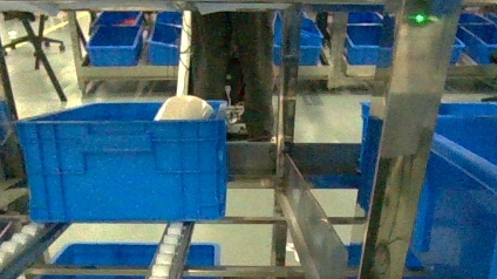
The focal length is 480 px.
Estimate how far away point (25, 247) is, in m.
0.708
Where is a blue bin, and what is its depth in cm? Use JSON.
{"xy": [102, 163], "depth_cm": 72.7}
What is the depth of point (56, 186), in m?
0.739
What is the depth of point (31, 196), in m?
0.742
